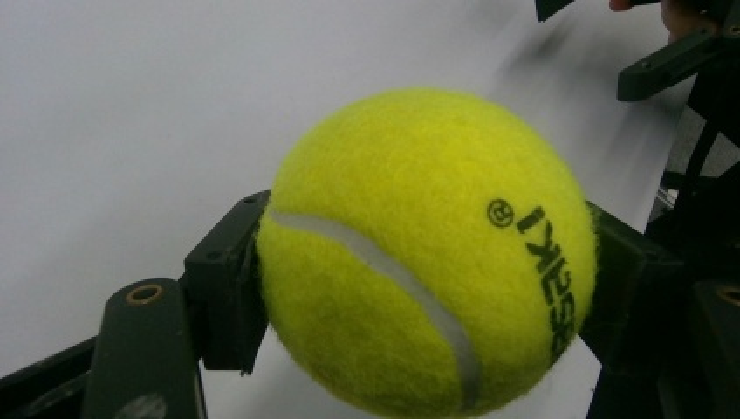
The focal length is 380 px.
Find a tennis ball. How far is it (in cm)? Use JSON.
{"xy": [428, 241], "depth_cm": 4.5}
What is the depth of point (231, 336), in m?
0.070
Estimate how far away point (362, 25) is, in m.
0.255
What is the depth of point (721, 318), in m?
0.061
